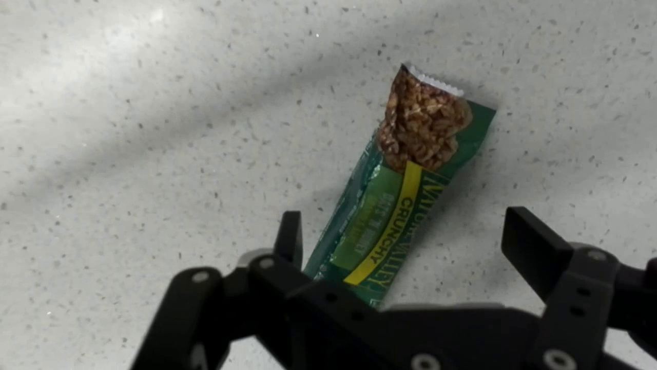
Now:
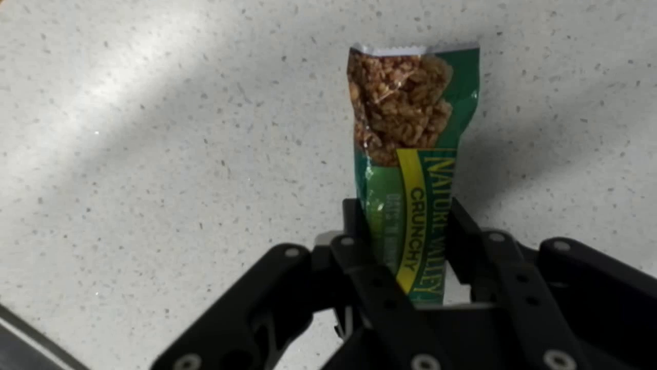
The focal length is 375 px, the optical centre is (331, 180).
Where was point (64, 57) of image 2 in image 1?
[64, 61]
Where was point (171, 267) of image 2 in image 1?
[138, 294]
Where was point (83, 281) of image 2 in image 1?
[35, 298]
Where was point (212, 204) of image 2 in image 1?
[196, 235]
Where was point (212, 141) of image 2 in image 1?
[209, 171]
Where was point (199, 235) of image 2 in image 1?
[176, 265]
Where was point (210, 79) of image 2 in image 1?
[219, 110]
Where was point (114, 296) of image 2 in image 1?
[68, 318]
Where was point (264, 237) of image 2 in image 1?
hidden
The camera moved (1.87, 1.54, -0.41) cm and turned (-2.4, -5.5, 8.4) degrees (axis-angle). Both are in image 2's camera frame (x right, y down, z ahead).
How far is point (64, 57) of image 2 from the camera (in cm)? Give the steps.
Match in image 1: (64, 61)
Lens distortion: small
Without the rotation = (64, 61) rotated by (2.4, 5.5, -8.4) degrees = (98, 87)
Shift in x = 98 - 64 = 34 px
Pixels from centre = 98 - 331 = -233 px
Depth = (focal length · move right - pixels from centre · move ahead) / shift = (375 · 1.87 - (-233) · (-0.41)) / 34 = (701.25 - 95.53) / 34 = 605.72 / 34 = 17.8 cm
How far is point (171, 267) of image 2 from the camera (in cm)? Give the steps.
Match in image 1: (138, 294)
Lens distortion: small
Without the rotation = (138, 294) rotated by (2.4, 5.5, -8.4) degrees = (200, 296)
Shift in x = 200 - 171 = 29 px
Pixels from centre = 200 - 331 = -131 px
Depth = (focal length · move right - pixels from centre · move ahead) / shift = (375 · 1.87 - (-131) · (-0.41)) / 29 = (701.25 - 53.71) / 29 = 647.54 / 29 = 22.3 cm
